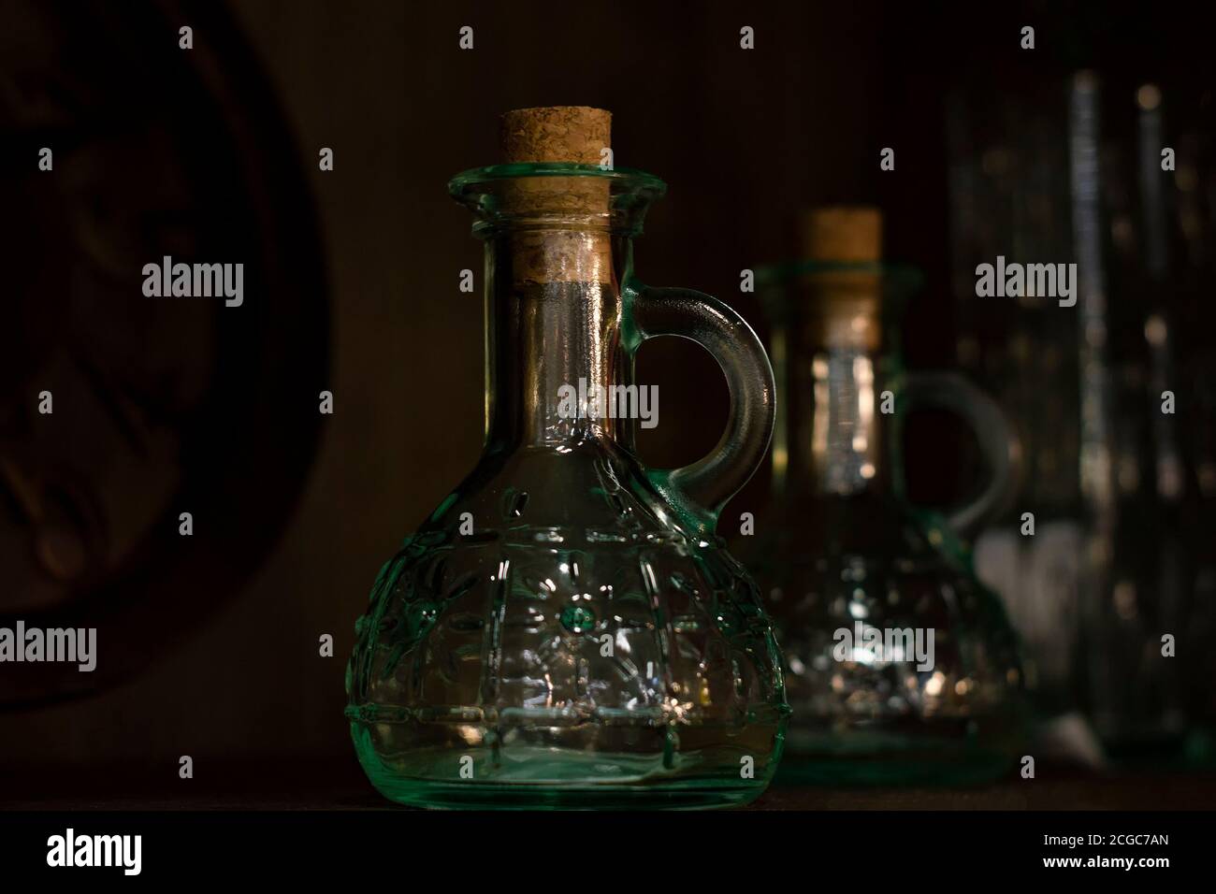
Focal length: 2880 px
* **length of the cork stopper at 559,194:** 4.1 centimetres.
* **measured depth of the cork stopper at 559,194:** 65.9 centimetres.
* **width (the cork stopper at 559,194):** 2.5 centimetres.
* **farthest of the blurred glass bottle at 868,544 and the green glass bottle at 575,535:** The blurred glass bottle.
